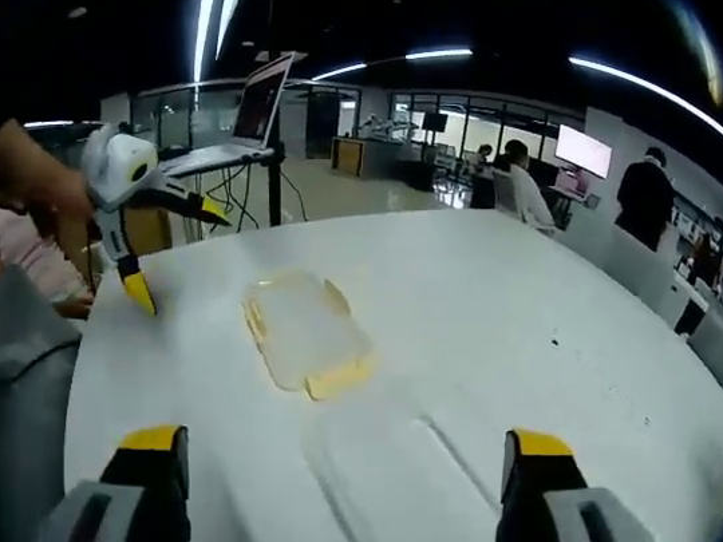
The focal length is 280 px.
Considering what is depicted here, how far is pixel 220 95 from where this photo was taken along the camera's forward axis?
426.1 cm

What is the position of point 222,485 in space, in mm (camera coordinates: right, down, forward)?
(-99, 153, 141)

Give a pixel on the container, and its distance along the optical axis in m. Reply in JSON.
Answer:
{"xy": [305, 331], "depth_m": 0.300}

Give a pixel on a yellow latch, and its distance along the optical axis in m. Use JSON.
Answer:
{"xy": [342, 379], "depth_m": 0.248}

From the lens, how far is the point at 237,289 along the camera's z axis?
1.177 feet

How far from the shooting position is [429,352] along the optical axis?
11.66 inches

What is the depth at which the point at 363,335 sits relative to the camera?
0.31 metres

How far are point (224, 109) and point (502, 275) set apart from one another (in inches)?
230.94

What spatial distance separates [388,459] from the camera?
0.18 meters

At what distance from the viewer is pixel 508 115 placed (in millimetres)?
4025

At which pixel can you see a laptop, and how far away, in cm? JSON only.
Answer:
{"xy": [248, 121], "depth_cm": 63.5}

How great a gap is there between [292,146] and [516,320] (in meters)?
5.91

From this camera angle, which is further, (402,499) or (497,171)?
(497,171)

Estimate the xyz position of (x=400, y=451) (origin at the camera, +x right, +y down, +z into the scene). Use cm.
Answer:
(3.4, 14.3, 19.0)

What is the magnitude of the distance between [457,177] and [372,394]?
4.98 meters

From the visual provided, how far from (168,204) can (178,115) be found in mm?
5787

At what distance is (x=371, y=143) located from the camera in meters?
4.44

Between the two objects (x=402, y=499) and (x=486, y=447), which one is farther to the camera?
(x=486, y=447)

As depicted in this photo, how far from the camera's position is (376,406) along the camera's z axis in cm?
22.9

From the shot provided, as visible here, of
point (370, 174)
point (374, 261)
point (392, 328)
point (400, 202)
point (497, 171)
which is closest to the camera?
point (392, 328)
